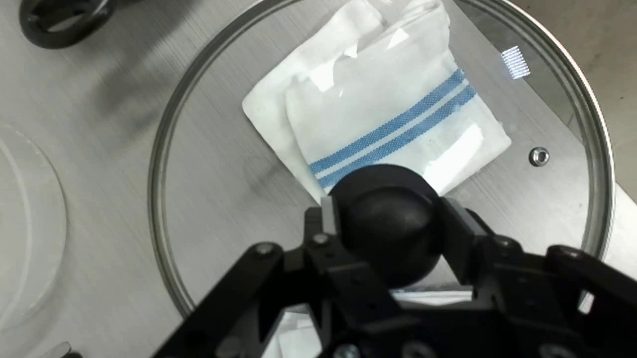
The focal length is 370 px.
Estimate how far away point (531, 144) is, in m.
0.304
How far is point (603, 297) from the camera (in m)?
0.103
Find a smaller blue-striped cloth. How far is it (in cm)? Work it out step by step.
Location: (390, 108)
Edge pixels: (308, 164), (469, 83)
Span in pixels = √((469 - 308)² + (164 - 83)²) = 180 px
True span ≈ 14.6 cm
Depth = focal length × true span / span in pixels = 370 × 14.6 / 180 = 30.0 cm
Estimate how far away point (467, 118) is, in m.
0.294
